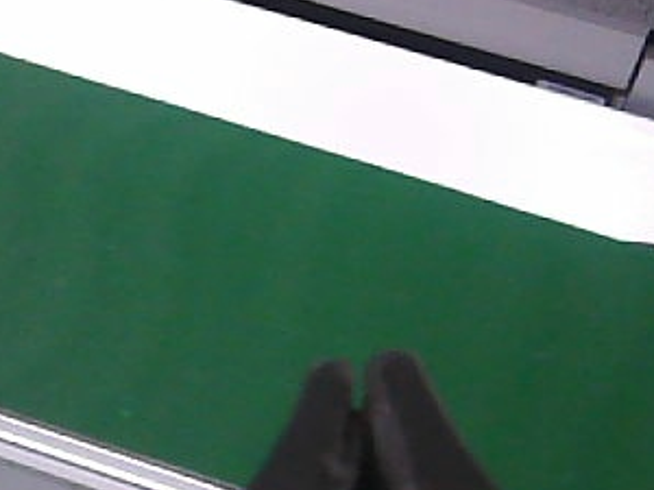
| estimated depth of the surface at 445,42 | 58.5cm. |
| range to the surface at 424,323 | 35.5cm. |
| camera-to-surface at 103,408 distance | 31.5cm. |
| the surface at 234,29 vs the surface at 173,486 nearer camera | The surface at 173,486. |
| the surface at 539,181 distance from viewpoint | 51.9cm. |
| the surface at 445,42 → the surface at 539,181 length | 11.2cm. |
